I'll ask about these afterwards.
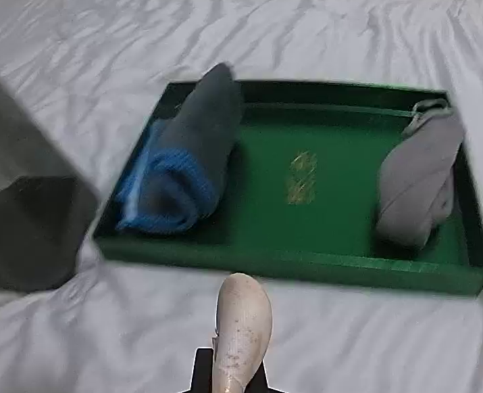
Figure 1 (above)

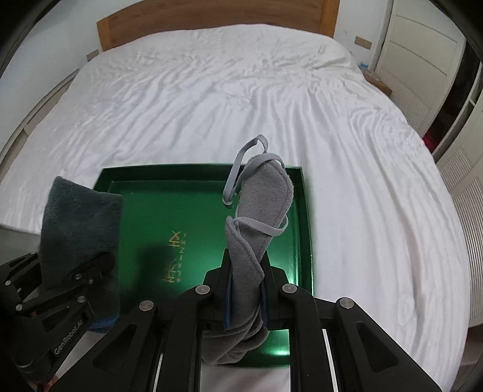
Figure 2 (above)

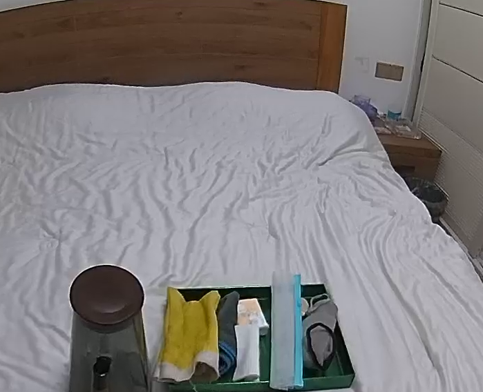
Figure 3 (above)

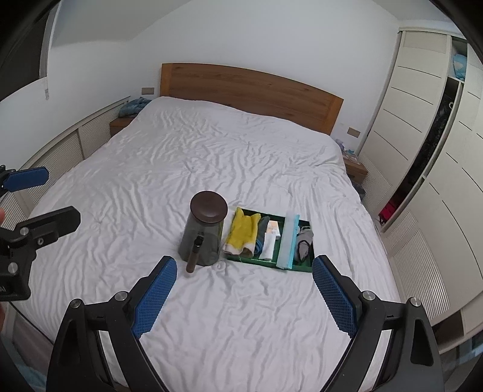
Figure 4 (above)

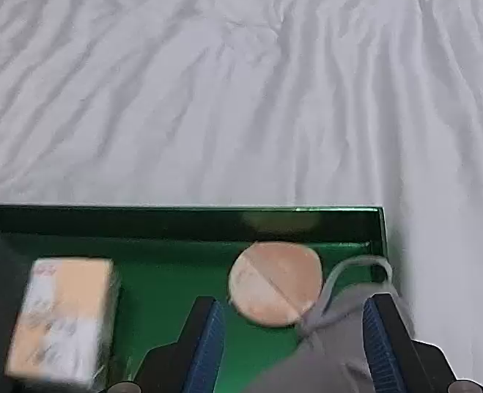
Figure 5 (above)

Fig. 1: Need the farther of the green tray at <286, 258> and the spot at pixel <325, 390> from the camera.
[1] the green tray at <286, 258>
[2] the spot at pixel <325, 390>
[1] the green tray at <286, 258>
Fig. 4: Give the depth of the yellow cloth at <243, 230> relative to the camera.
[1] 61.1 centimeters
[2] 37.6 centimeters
[1] 61.1 centimeters
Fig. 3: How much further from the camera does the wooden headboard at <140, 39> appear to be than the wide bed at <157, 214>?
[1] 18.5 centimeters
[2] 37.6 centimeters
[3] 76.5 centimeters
[3] 76.5 centimeters
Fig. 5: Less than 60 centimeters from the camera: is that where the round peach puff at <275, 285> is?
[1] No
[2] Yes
[2] Yes
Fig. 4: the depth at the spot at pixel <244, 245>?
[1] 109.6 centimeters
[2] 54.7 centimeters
[2] 54.7 centimeters
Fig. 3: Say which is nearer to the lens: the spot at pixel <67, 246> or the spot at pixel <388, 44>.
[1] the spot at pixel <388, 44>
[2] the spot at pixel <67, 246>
[2] the spot at pixel <67, 246>
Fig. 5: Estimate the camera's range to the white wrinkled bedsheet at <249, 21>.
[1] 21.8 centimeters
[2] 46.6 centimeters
[2] 46.6 centimeters
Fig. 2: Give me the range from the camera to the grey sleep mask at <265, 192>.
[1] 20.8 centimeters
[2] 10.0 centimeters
[2] 10.0 centimeters
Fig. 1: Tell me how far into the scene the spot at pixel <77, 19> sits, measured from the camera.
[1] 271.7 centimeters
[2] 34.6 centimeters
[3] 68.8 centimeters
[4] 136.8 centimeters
[3] 68.8 centimeters
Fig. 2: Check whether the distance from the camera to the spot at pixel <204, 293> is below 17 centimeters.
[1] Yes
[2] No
[1] Yes
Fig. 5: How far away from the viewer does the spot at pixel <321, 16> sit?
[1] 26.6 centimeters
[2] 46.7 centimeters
[2] 46.7 centimeters
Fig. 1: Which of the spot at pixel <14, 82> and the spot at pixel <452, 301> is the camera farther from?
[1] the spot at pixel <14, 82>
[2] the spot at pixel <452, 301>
[1] the spot at pixel <14, 82>
